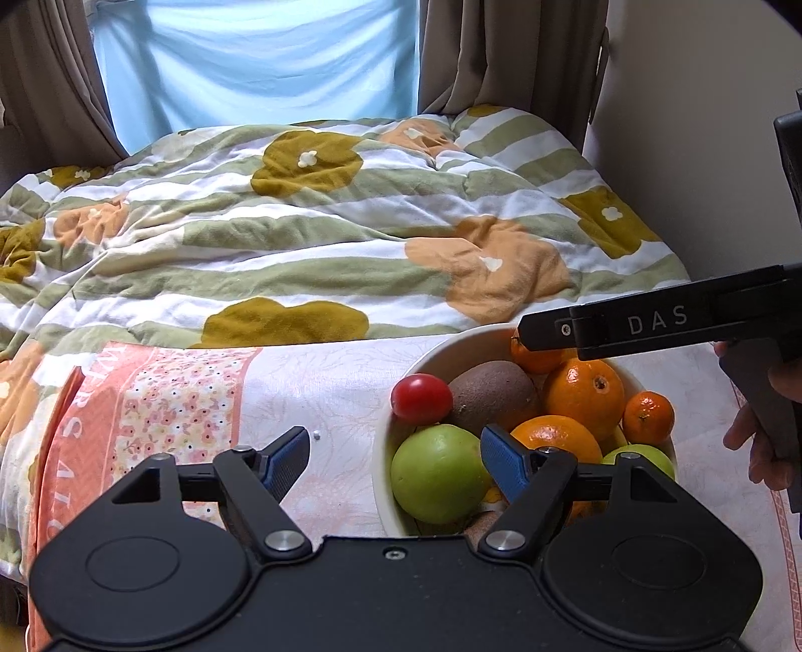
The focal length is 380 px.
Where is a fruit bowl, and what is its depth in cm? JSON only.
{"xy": [480, 345], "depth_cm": 24.5}
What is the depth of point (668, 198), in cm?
76.9
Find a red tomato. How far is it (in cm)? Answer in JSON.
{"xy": [421, 399], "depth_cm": 19.5}
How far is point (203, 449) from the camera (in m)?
0.223
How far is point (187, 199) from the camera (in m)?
0.694
